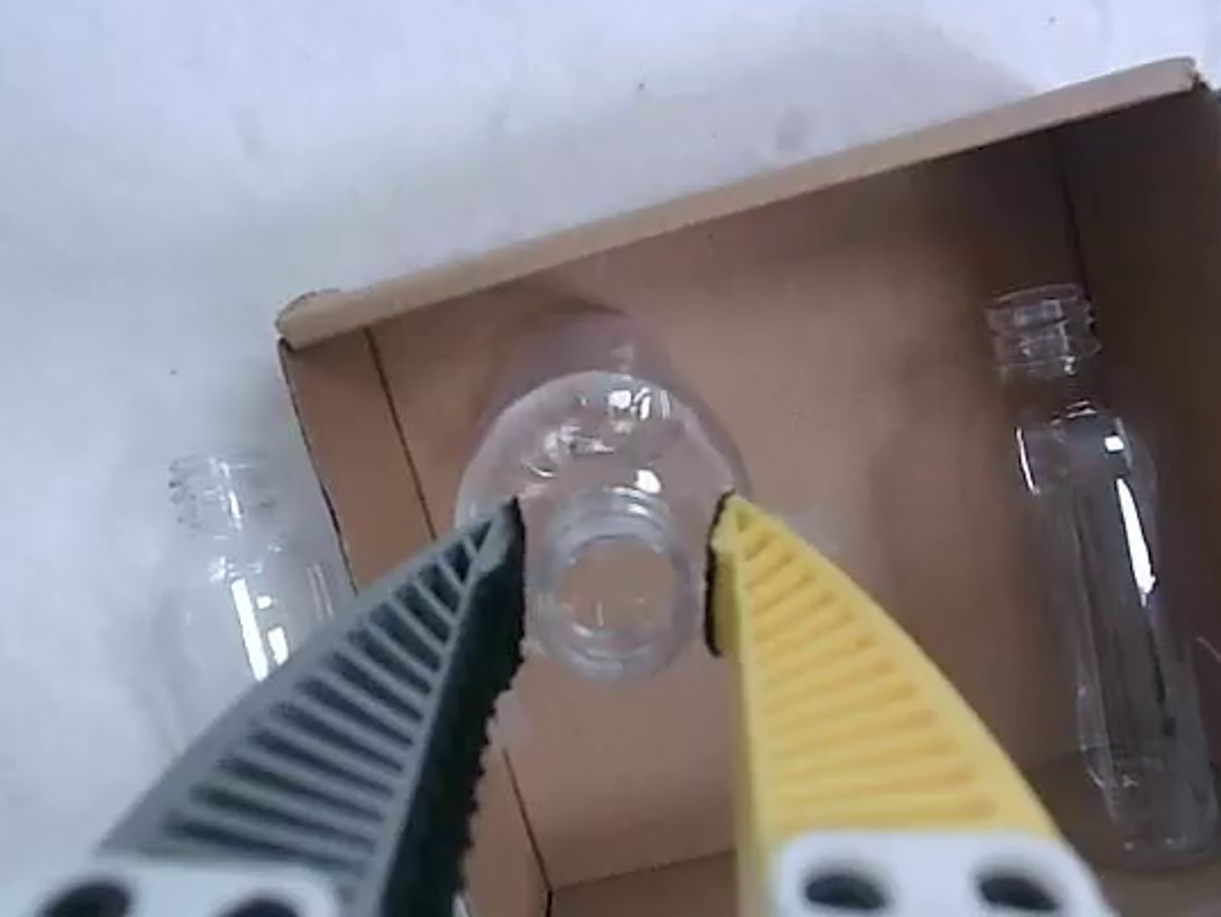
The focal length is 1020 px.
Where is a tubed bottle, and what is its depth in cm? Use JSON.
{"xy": [250, 593], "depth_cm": 21.8}
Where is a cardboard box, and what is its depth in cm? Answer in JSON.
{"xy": [815, 291], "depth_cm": 21.1}
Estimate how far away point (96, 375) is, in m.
0.209
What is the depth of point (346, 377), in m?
0.190
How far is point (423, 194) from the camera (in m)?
0.206
